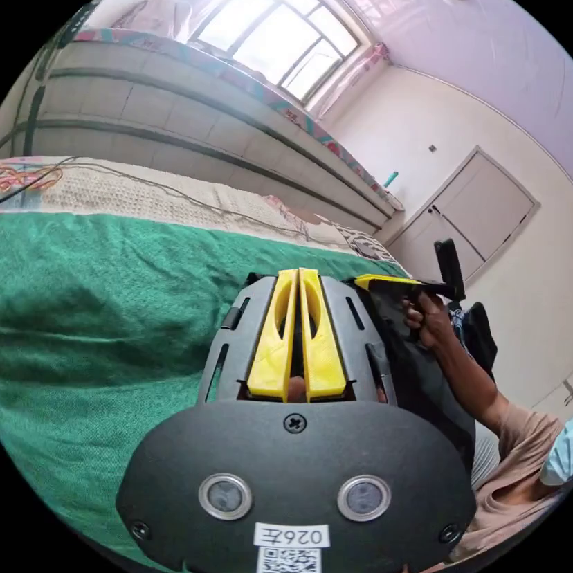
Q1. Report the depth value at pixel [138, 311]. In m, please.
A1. About 0.170 m from the camera.

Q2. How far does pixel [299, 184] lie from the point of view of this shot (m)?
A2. It's about 1.316 m away.

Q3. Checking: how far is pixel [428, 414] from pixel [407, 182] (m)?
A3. approx 2.889 m

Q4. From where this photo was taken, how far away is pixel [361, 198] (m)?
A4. Around 1.776 m.

